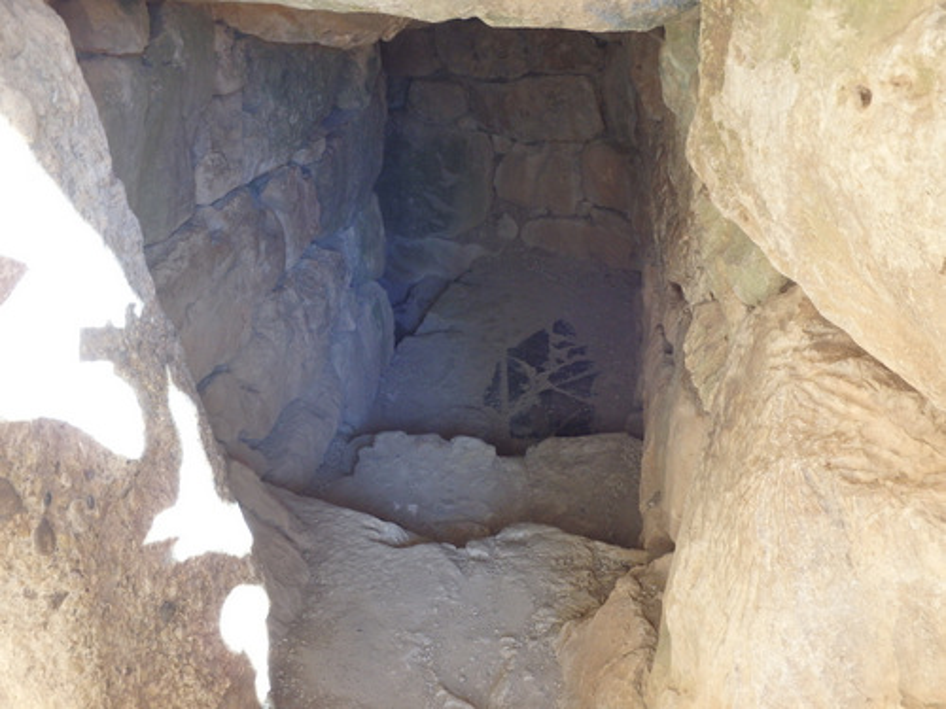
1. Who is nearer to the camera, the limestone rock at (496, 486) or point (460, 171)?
limestone rock at (496, 486)
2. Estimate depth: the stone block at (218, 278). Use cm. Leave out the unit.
291.7
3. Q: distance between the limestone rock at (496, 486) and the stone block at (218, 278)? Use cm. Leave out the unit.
101.8
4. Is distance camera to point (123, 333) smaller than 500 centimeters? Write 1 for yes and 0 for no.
1
